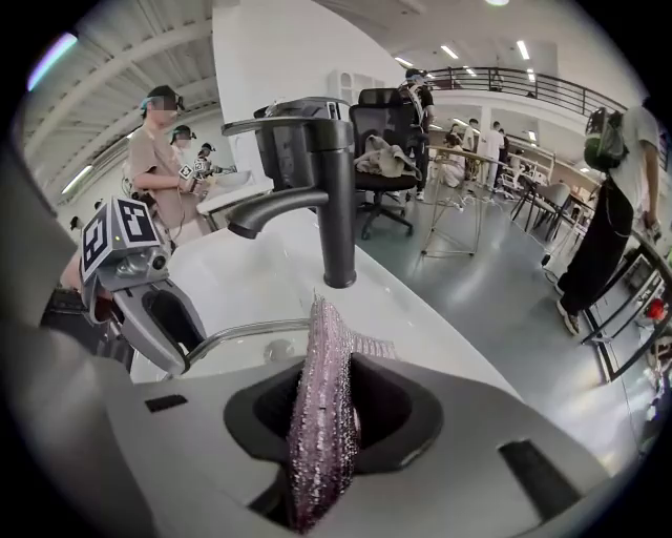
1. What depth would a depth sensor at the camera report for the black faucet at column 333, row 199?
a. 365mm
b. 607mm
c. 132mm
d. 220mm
c. 132mm
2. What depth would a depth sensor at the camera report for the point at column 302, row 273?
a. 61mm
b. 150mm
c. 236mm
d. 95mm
c. 236mm
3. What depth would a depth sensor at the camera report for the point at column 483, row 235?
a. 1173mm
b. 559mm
a. 1173mm
